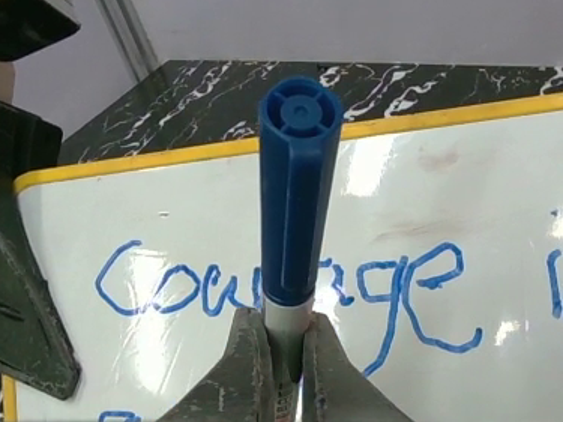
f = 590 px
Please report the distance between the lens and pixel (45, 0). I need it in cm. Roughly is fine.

24

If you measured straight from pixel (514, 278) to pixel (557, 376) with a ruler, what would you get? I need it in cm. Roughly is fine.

3

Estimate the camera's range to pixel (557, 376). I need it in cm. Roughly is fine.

18

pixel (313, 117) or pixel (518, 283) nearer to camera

pixel (313, 117)

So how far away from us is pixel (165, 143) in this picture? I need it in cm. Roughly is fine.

63

